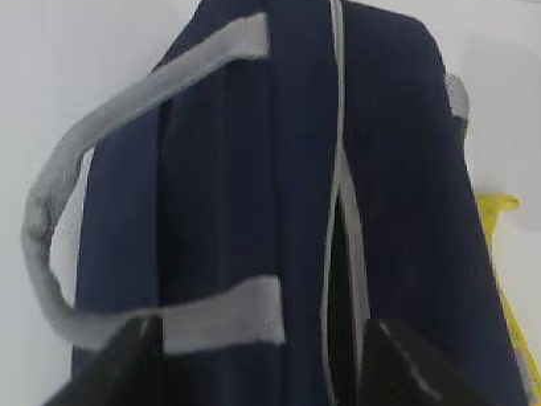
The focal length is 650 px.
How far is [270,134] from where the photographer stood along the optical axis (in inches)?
8.45

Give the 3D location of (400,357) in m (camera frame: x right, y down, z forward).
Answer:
(0.020, 0.023, 0.100)

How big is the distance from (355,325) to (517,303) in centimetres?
34.0

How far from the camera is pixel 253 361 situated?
0.633 feet

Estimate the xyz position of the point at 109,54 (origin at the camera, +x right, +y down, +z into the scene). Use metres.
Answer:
(-0.110, -0.101, 0.441)

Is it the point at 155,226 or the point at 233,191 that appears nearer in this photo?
the point at 233,191

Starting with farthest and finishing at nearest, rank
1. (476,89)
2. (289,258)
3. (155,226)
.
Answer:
1. (476,89)
2. (155,226)
3. (289,258)

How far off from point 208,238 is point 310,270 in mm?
40

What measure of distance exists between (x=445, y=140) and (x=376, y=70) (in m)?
0.037

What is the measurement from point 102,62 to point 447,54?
1.017 ft

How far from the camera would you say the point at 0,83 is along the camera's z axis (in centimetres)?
40.1

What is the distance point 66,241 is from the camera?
1.247 ft

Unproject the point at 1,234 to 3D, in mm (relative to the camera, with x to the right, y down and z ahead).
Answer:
(-153, 18, 368)

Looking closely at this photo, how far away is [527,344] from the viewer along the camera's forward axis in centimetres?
49.7

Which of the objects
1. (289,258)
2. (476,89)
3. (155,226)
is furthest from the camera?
(476,89)

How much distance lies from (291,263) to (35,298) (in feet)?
0.704

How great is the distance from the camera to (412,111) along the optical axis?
9.62 inches

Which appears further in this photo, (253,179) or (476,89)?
(476,89)

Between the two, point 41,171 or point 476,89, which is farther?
point 476,89

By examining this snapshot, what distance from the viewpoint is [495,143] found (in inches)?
22.24

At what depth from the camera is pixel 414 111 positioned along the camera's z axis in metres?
0.245

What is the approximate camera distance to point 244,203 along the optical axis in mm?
209
